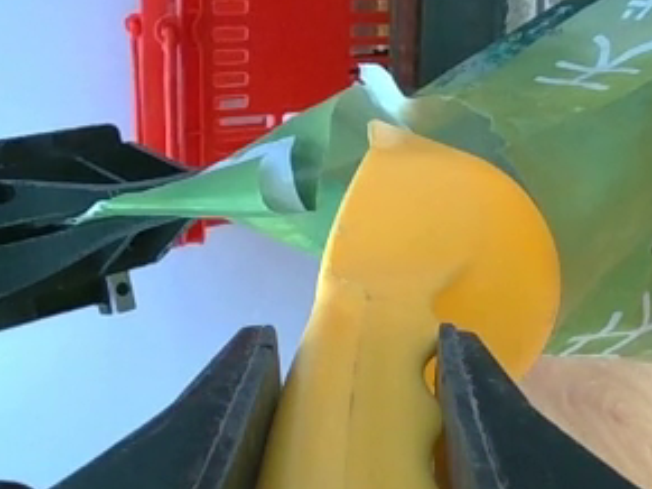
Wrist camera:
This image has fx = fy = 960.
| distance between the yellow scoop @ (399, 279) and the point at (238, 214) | 14 centimetres. |
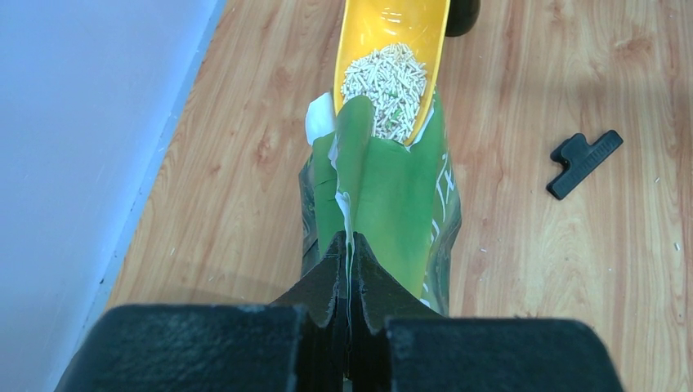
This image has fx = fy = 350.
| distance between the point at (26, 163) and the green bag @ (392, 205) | 42 centimetres. |
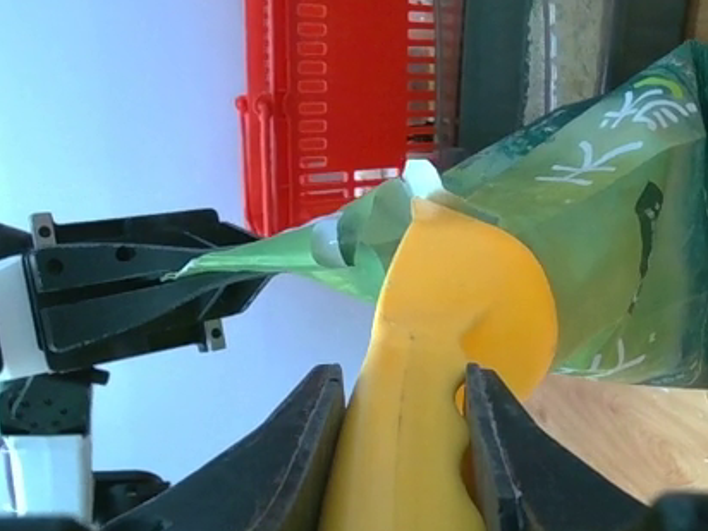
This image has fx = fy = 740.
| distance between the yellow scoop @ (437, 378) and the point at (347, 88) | 56 centimetres. |
